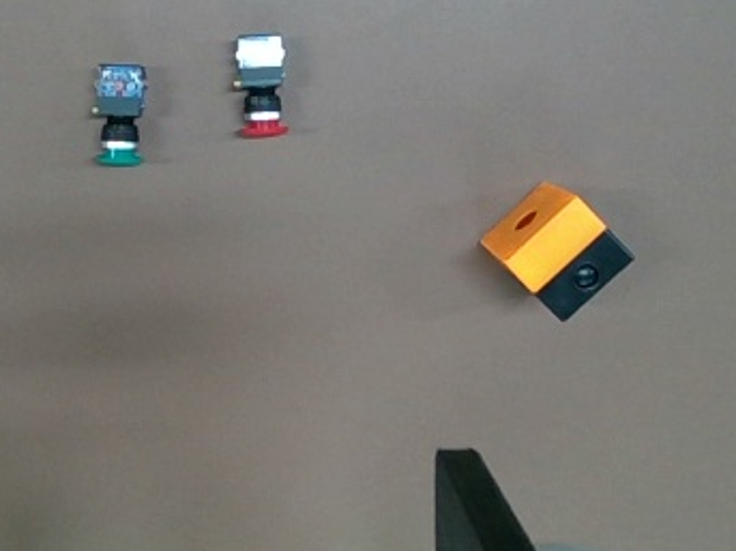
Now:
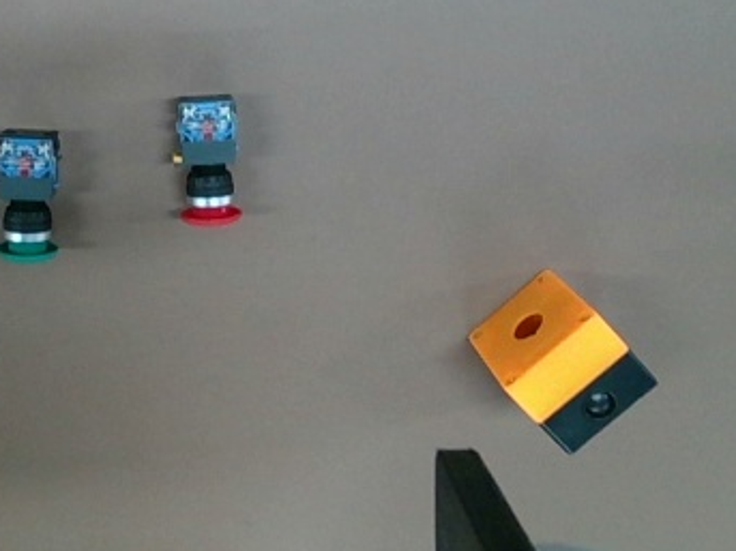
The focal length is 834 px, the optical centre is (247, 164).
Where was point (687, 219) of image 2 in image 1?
[662, 139]
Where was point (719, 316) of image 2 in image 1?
[698, 225]
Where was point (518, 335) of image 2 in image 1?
[517, 228]
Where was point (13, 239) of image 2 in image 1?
[109, 147]
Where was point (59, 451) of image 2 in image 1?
[140, 337]
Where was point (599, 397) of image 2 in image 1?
[585, 271]
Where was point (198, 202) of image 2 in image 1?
[253, 119]
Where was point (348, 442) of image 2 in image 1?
[381, 335]
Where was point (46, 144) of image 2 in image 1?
[136, 72]
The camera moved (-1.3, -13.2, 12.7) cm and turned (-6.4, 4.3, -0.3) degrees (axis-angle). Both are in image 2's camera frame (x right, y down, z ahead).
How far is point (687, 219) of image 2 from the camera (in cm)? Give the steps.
Same point in image 1: (662, 139)
Lens distortion: small
Corrected for the turn = (662, 139) rotated by (6.4, -4.3, 0.3) degrees = (590, 49)
Disparity in y = 49 - 219 = -170 px
Pixels from centre = 49 - 164 = -115 px
Depth = (focal length · move down - pixels from centre · move ahead) / disparity = (834 · (-13.2) - (-115) · 12.7) / (-170) = (-11008.8 - (-1460.5)) / (-170) = -9548.3 / (-170) = 56.2 cm
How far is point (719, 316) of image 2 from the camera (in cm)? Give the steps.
Same point in image 1: (698, 225)
Lens distortion: small
Corrected for the turn = (698, 225) rotated by (6.4, -4.3, 0.3) degrees = (619, 133)
Disparity in y = 133 - 316 = -183 px
Pixels from centre = 133 - 164 = -31 px
Depth = (focal length · move down - pixels from centre · move ahead) / disparity = (834 · (-13.2) - (-31) · 12.7) / (-183) = (-11008.8 - (-393.7)) / (-183) = -10615.1 / (-183) = 58.0 cm
